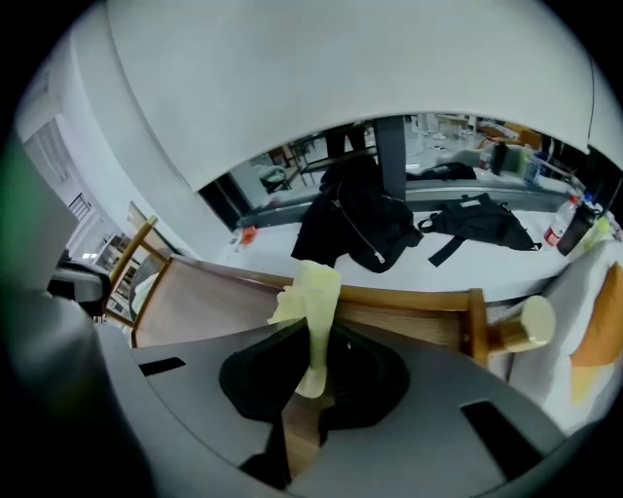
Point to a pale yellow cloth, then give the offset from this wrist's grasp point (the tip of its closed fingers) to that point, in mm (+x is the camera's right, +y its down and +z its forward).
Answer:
(309,293), offset (0, -17, 4)

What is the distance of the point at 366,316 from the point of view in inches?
4.39

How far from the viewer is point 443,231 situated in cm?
40.2

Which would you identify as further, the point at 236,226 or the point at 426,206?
the point at 236,226

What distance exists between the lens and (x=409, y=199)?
48.7cm

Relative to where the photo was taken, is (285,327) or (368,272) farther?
(368,272)

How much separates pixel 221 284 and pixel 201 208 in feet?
2.44

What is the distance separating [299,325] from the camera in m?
0.09

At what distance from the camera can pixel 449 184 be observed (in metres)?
0.48

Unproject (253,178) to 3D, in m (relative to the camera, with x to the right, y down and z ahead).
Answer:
(-0.490, -0.524, 1.011)

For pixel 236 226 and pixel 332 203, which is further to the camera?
pixel 236 226

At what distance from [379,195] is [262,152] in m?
0.39

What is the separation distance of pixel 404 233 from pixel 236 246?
2.684 feet

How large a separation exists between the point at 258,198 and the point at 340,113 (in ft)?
3.04

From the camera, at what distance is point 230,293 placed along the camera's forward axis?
0.16m

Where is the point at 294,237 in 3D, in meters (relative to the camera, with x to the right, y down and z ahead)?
(-0.103, -0.041, 0.645)

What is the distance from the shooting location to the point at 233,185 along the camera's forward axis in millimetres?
827

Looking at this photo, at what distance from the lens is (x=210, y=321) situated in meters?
0.15
